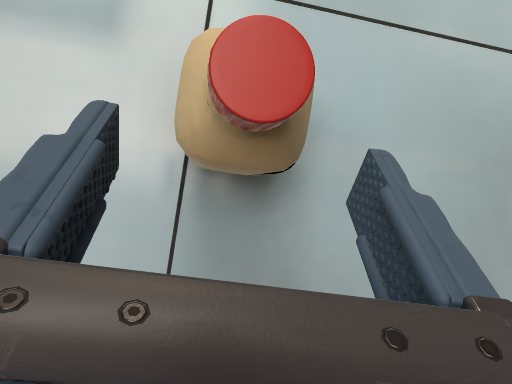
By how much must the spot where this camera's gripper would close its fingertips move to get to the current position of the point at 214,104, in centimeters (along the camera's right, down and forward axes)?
(-1.1, -2.1, 0.1)

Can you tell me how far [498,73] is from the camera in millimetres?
319

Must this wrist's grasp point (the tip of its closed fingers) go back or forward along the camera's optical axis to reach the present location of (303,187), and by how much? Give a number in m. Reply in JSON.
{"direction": "forward", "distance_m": 0.147}

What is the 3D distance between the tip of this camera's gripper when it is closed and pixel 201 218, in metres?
0.146

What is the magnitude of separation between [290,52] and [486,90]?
0.836 feet

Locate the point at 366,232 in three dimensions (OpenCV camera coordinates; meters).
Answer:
(0.041, 0.015, 0.142)

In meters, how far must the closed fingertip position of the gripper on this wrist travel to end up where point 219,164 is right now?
0.041

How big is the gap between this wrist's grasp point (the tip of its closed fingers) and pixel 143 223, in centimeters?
15.7

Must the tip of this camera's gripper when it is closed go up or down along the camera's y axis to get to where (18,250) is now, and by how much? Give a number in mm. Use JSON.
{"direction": "down", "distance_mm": 25}

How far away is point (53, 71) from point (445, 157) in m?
0.307

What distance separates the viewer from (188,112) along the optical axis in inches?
7.00

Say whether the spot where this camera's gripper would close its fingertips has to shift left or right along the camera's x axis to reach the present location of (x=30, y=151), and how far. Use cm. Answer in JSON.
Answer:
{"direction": "left", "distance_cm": 5.5}

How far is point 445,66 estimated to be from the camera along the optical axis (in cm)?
31.3

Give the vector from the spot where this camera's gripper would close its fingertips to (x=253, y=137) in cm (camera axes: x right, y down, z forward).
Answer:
(0.4, -1.1, 2.0)

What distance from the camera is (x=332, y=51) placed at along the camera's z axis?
30.0cm

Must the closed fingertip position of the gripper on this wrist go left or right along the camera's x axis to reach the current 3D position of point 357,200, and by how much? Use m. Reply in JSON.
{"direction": "right", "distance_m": 0.046}

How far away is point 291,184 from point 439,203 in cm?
12.5

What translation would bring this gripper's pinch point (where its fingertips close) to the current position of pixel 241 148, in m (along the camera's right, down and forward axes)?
(-0.002, -0.007, 0.026)

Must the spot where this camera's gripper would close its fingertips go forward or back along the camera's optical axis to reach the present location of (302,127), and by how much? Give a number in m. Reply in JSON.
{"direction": "forward", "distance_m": 0.033}

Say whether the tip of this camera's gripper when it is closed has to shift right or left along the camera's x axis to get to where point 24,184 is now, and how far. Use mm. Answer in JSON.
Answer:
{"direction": "left", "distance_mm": 50}
